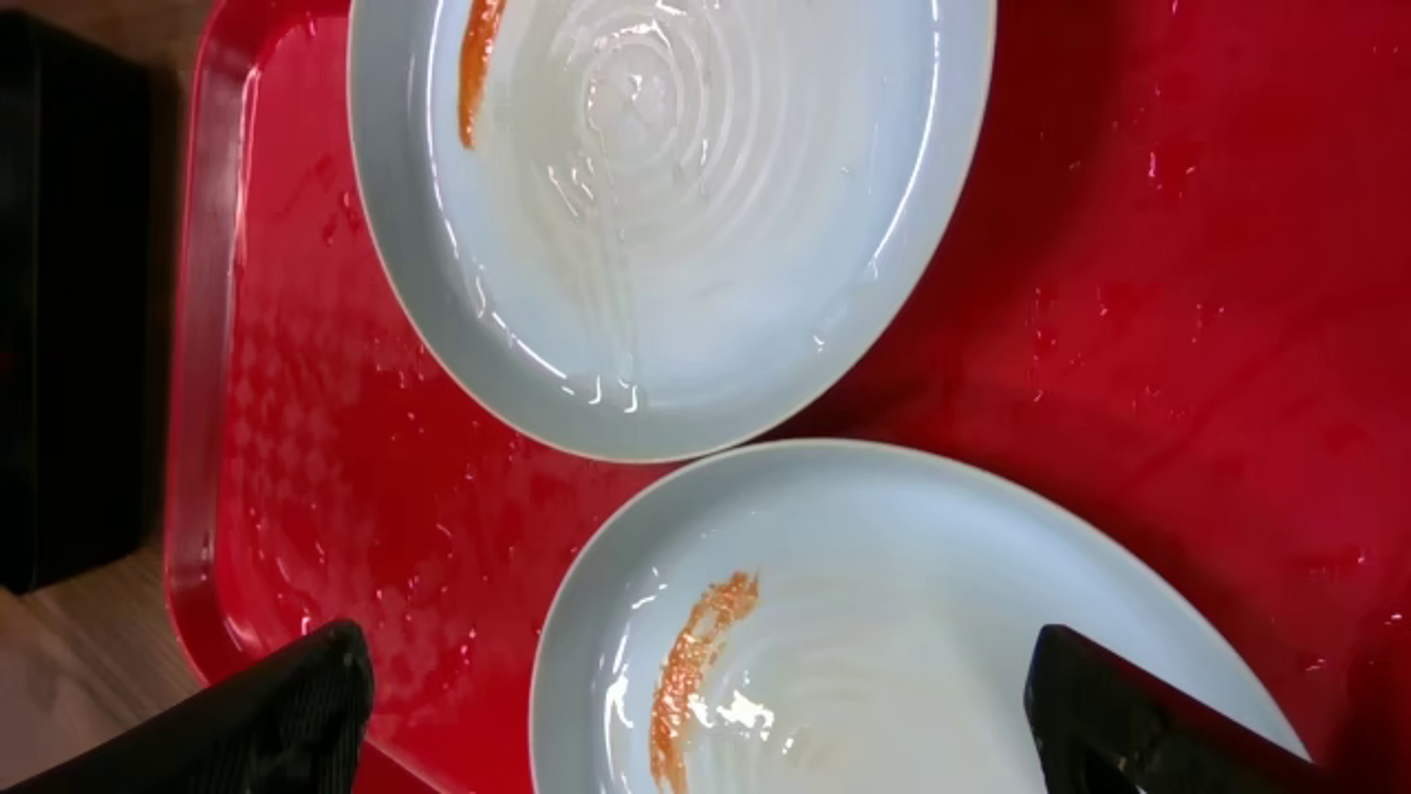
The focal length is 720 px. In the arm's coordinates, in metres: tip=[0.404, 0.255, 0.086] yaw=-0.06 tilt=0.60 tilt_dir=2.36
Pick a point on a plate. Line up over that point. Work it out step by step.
Plate: pixel (878, 570)
Where the gripper would land: (866, 525)
Error right in the image ≈ 0.003 m
Error up in the image ≈ -0.012 m
Image right, in the arm's axes = (cos(yaw), sin(yaw)) = (cos(-0.06), sin(-0.06)) = (0.998, -0.060)
Image up, in the arm's axes = (-sin(yaw), cos(yaw)) = (0.060, 0.998)
Move = error right · image right + error up · image up = 0.003 · (0.998, -0.060) + (-0.012) · (0.060, 0.998) = (0.002, -0.012) m
New position = tip + move = (0.404, 0.255) + (0.002, -0.012) = (0.406, 0.243) m
Distance to move = √(0.002² + (-0.012)²) = 0.012 m
Lined up before moving (within 0.02 m)? 0.012 < 0.02, so yes
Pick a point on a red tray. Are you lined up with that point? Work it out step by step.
Red tray: pixel (1143, 351)
Where the gripper would land: (866, 525)
Error right in the image ≈ 0.057 m
Error up in the image ≈ 0.041 m
Image right, in the arm's axes = (cos(yaw), sin(yaw)) = (cos(-0.06), sin(-0.06)) = (0.998, -0.060)
Image up, in the arm's axes = (-sin(yaw), cos(yaw)) = (0.060, 0.998)
Move = error right · image right + error up · image up = 0.057 · (0.998, -0.060) + 0.041 · (0.060, 0.998) = (0.059, 0.037) m
New position = tip + move = (0.404, 0.255) + (0.059, 0.037) = (0.463, 0.292) m
Distance to move = √(0.059² + 0.037²) = 0.070 m
Lined up (within 0.02 m)? 0.070 ≥ 0.02, so no
